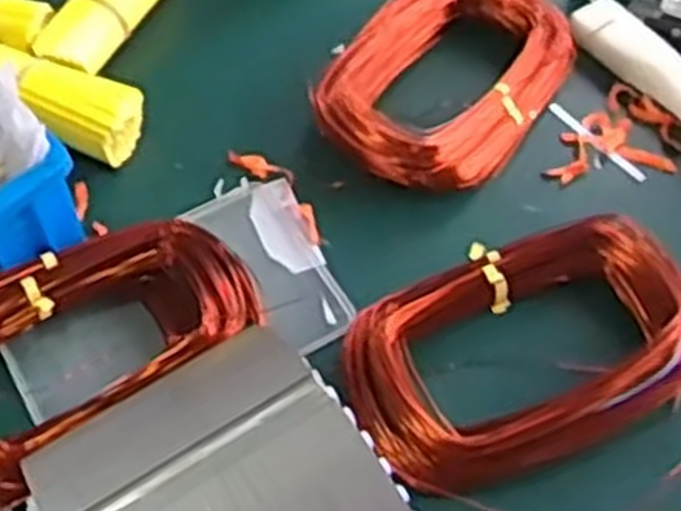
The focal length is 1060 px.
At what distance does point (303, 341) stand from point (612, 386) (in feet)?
0.558

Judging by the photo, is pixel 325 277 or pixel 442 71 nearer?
pixel 325 277

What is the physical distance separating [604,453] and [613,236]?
12.2 centimetres

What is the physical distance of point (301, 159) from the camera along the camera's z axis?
0.677 meters

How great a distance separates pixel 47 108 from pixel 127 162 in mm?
60

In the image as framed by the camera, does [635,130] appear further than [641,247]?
Yes

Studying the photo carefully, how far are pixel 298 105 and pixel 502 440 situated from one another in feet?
0.908

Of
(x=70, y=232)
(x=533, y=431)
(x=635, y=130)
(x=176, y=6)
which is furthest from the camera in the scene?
(x=176, y=6)

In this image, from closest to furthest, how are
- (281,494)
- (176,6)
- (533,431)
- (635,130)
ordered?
(281,494) → (533,431) → (635,130) → (176,6)

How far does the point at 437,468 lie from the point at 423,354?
0.264 feet

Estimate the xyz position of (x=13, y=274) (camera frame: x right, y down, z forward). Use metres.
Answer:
(-0.182, 0.010, 0.590)

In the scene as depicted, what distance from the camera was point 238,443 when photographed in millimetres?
353

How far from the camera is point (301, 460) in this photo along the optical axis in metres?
0.343

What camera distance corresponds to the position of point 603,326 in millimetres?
605

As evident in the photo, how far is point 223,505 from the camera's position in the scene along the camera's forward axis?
33.7 cm

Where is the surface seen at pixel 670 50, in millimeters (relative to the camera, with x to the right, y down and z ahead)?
(215, -134, 692)

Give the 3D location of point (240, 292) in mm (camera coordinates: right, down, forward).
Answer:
(-56, 21, 591)

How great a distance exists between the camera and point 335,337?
60.2cm

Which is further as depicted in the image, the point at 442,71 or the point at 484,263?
the point at 442,71

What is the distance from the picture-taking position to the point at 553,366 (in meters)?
0.599

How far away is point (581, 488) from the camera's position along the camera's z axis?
1.780 ft

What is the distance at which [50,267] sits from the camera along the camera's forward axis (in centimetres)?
60.4

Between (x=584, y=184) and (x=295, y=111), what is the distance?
0.631 ft
